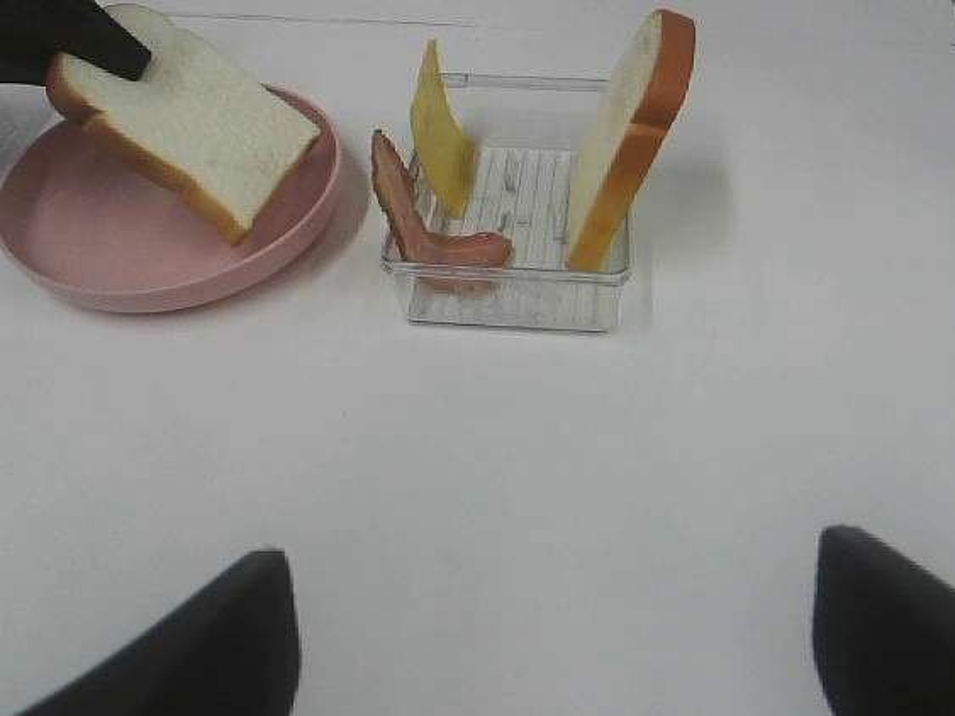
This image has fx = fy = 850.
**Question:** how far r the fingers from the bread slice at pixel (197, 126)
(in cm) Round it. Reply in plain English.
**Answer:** The separation between the fingertips and the bread slice at pixel (197, 126) measures 44 cm.

